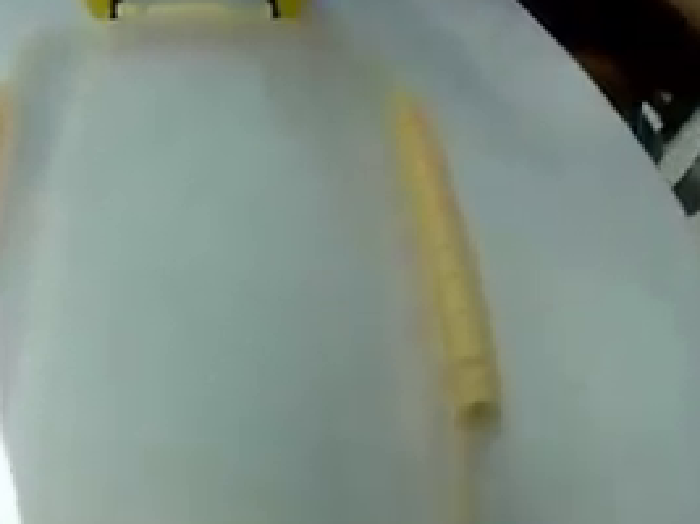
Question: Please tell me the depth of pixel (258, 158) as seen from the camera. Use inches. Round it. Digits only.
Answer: 7

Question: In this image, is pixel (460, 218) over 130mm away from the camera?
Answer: yes

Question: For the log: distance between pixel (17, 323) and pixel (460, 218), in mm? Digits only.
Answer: 140

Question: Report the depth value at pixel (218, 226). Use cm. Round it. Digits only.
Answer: 16

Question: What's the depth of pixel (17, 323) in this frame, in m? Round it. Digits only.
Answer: 0.13

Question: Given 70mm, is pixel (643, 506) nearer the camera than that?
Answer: no

